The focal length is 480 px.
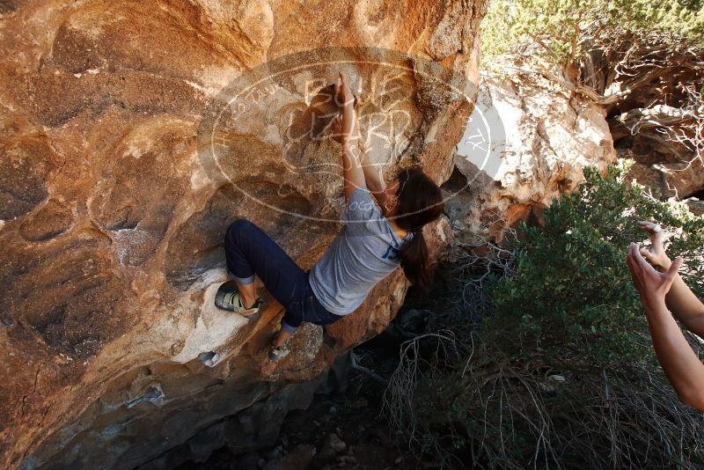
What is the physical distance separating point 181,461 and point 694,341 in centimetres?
386

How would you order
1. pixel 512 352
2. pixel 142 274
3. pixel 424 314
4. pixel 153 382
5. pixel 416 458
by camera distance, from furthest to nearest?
pixel 424 314, pixel 416 458, pixel 512 352, pixel 153 382, pixel 142 274

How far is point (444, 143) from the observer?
2992 millimetres

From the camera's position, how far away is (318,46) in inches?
85.1

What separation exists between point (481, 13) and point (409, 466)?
354 centimetres

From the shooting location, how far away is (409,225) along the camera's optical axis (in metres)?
2.08

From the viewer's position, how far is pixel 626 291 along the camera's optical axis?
2.86 m

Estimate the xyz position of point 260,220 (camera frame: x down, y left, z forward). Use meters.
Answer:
(-0.07, 0.47, 2.45)

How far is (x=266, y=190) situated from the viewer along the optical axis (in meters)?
2.39

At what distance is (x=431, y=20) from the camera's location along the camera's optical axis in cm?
238

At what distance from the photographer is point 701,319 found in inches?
64.1

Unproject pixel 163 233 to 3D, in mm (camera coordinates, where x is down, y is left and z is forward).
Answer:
(-6, 800, 2037)

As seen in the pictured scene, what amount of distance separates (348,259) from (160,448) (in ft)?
7.73

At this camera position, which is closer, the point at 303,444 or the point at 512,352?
the point at 512,352

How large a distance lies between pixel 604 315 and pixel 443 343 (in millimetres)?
1621

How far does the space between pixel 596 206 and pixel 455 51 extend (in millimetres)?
1523

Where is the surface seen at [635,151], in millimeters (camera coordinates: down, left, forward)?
(-1188, -4055, 6867)

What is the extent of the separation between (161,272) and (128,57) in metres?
0.88

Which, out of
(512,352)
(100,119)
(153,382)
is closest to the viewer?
(100,119)

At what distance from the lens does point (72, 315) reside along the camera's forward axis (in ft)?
6.14

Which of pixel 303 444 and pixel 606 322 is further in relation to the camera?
pixel 303 444

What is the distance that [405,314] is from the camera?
518 centimetres

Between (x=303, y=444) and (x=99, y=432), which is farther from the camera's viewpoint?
(x=303, y=444)
